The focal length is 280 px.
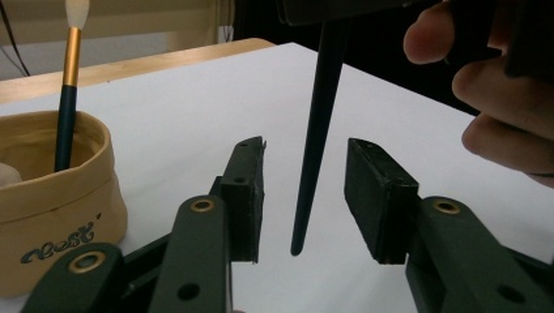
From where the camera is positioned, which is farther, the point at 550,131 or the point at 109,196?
the point at 109,196

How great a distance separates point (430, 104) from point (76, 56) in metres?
0.48

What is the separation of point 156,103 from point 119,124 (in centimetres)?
5.6

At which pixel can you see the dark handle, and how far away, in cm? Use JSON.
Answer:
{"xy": [316, 131], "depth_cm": 8.2}

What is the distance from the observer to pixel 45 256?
147 millimetres

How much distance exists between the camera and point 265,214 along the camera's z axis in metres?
0.23

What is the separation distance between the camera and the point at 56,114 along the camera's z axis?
6.70 inches

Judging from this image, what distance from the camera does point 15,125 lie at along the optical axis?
6.32 inches

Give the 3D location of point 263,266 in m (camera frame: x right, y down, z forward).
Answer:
(-0.009, 0.077, 0.197)

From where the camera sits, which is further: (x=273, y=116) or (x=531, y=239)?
(x=273, y=116)

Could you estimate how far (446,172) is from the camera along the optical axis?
1.063ft

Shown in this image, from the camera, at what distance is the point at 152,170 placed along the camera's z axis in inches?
9.90

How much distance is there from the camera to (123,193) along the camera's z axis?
22.6 cm

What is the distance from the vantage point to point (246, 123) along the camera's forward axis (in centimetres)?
33.7

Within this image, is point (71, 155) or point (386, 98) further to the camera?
point (386, 98)

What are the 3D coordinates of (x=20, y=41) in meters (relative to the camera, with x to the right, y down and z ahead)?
(-1.065, -0.480, 1.171)

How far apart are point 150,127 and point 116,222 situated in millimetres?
146

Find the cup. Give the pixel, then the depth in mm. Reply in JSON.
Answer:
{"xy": [59, 196], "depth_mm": 136}

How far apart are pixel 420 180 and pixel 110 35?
5.335 feet
